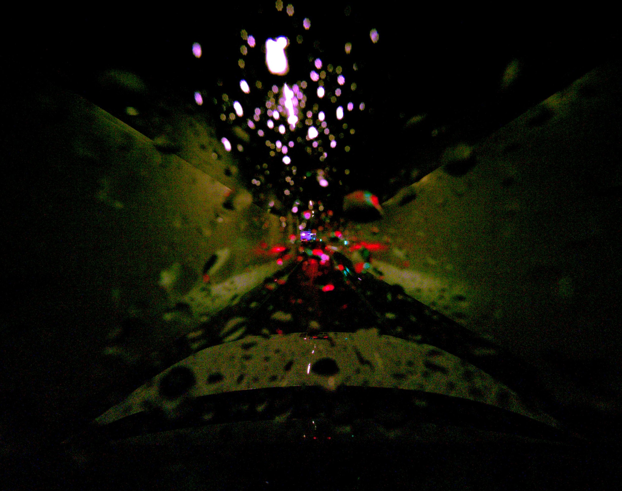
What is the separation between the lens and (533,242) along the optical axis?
271cm

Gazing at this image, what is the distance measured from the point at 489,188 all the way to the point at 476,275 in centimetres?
134

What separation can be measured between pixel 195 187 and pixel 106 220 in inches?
81.1

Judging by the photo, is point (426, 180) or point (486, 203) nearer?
point (486, 203)

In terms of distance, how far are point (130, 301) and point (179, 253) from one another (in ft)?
3.81

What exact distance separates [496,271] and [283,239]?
41.5 ft

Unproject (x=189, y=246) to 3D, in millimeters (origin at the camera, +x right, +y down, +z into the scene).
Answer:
(-2270, 47, 4207)

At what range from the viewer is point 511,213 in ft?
9.92

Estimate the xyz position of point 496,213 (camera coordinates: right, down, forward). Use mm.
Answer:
(2527, -428, 3250)

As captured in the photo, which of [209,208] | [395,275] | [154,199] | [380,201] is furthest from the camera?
[380,201]

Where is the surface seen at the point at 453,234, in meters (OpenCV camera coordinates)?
(2.57, -0.18, 4.33)

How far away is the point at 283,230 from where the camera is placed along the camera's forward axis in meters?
15.8

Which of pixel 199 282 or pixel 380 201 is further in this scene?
pixel 380 201

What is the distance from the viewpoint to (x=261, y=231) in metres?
9.60

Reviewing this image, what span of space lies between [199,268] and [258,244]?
453cm

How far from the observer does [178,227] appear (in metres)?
3.88

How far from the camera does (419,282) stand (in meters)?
5.89

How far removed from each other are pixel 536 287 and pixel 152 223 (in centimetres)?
491

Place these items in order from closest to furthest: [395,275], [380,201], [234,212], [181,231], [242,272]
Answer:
[181,231], [234,212], [242,272], [395,275], [380,201]

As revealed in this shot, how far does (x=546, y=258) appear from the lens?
2585 millimetres

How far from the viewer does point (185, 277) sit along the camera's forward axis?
401cm

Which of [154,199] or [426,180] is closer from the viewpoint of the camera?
[154,199]

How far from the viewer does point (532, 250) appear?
2.74 meters
